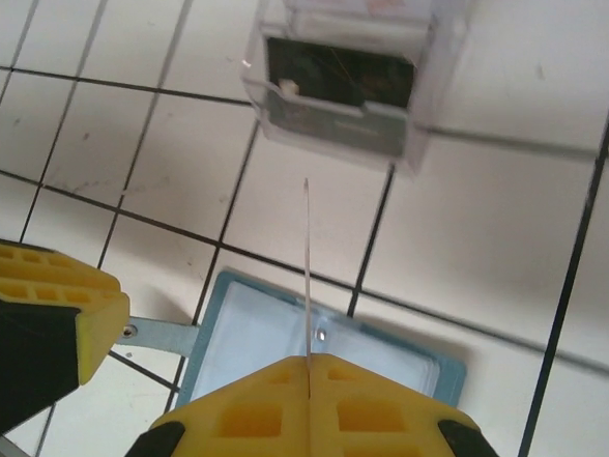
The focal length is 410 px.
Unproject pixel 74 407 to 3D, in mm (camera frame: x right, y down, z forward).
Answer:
(-172, 134, 300)

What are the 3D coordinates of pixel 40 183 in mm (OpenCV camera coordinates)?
(-235, -40, 358)

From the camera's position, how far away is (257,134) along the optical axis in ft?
0.917

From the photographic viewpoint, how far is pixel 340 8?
9.08 inches

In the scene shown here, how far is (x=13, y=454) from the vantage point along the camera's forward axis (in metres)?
0.313

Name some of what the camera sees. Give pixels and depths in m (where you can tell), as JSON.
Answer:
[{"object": "clear plastic tray", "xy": [439, 58]}, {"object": "dark card", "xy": [330, 78], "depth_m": 0.224}]

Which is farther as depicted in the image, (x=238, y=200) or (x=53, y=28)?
(x=53, y=28)

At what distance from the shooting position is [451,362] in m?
0.209

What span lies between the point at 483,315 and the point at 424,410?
16.3cm

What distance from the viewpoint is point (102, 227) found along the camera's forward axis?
319 mm

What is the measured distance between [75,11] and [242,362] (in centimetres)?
36.0

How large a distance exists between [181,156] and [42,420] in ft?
0.750

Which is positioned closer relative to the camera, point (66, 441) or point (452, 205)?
point (452, 205)

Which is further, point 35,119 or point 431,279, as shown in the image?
point 35,119

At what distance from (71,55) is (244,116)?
0.206m

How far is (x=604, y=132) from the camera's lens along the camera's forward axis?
0.668 ft

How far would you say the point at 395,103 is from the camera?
0.695 feet

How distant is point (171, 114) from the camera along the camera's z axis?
31.2 cm
